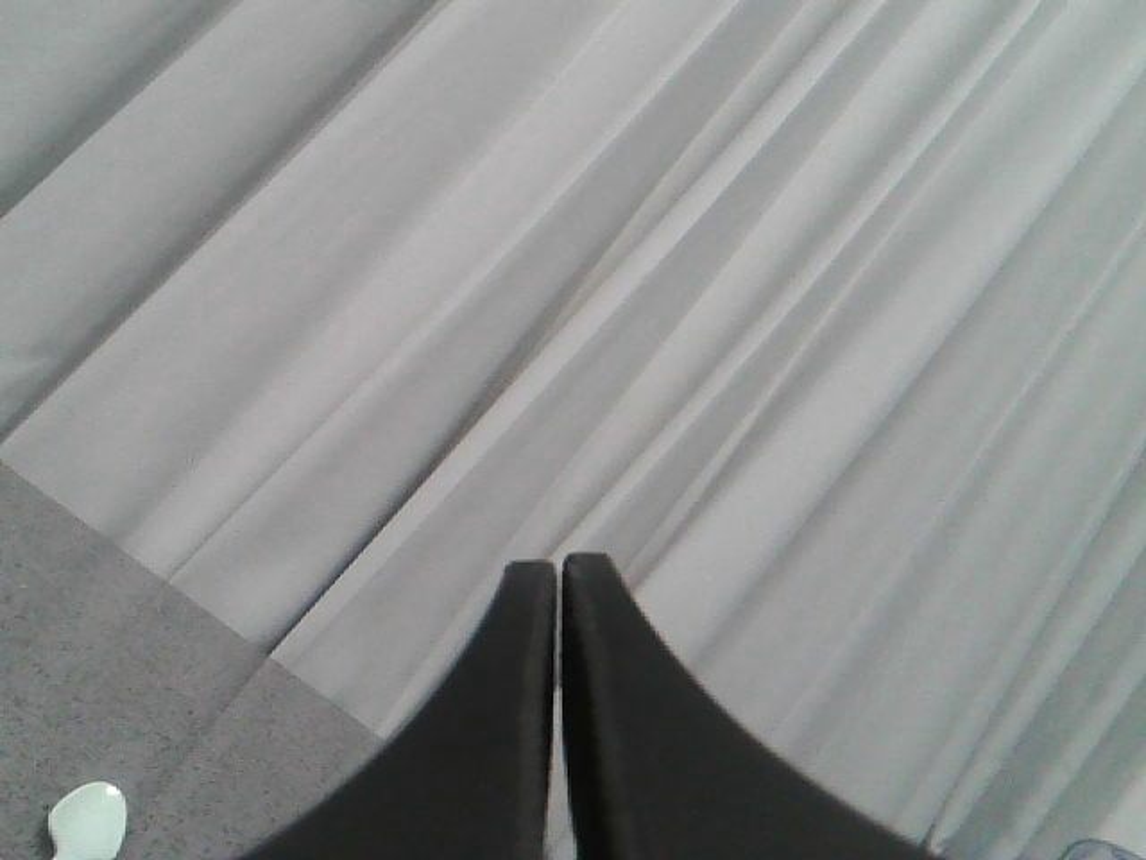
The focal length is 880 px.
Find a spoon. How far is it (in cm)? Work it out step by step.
Pixel: (90, 816)
Opposite edges: (49, 820), (124, 820)
Apparent span = 124 - 49 = 75 px
Real span: about 3.8 cm
Depth = focal length * real span / apparent span = 880 * 3.8 / 75 = 44.6 cm
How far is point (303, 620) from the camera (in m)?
0.78
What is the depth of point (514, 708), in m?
0.07
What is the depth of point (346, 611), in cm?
78.1
